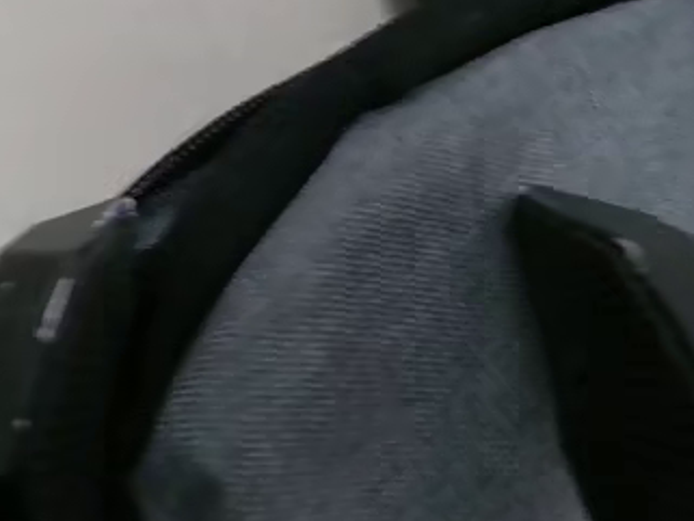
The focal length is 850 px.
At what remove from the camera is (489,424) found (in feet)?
0.322

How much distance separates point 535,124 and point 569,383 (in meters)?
0.034

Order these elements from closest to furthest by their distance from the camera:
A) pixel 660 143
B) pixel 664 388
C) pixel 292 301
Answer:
pixel 664 388 < pixel 292 301 < pixel 660 143

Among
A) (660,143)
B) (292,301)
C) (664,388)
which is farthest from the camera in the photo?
(660,143)

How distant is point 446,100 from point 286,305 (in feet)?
0.110

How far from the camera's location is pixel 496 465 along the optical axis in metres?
0.098

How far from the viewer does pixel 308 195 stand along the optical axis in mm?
99

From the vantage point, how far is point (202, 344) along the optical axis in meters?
0.090

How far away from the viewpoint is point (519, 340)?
100mm

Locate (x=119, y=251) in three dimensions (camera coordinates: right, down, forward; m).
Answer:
(-0.023, -0.001, 0.085)

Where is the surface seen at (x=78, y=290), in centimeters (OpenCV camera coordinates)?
(-2.3, 0.3, 7.1)

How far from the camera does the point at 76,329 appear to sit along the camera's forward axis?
0.070m

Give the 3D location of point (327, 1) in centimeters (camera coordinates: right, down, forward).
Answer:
(-0.4, -5.0, 16.1)

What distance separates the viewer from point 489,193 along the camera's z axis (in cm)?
10.2

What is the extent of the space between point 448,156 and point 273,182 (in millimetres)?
21

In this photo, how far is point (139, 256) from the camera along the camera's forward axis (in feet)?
0.306

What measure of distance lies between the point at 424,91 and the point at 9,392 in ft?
0.213

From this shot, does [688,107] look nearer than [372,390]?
No

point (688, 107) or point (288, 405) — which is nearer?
point (288, 405)

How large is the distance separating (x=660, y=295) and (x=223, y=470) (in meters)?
0.044

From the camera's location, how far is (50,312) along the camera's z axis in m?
0.068

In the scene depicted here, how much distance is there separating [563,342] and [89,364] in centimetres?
4.7

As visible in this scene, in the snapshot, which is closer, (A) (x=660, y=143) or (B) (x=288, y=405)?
(B) (x=288, y=405)
